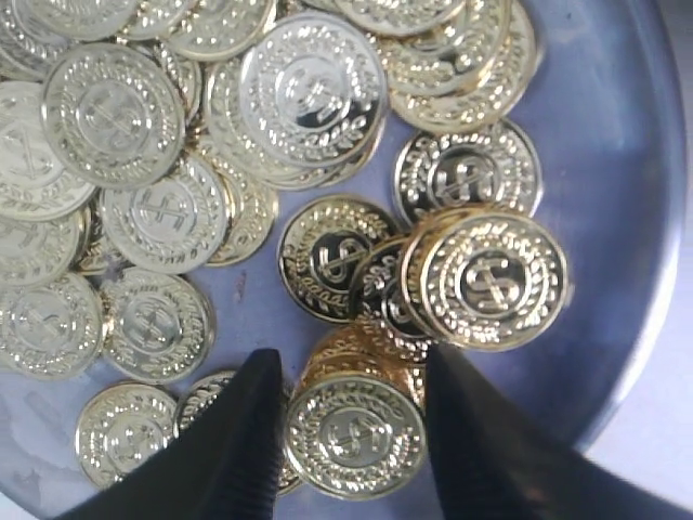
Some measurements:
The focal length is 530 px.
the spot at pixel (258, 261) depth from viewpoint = 5.5 in
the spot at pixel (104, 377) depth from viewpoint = 5.9 in
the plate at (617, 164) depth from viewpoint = 4.7 in
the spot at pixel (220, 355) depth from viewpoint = 5.8 in
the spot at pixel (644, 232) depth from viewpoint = 4.7 in
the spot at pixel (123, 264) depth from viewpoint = 5.6 in
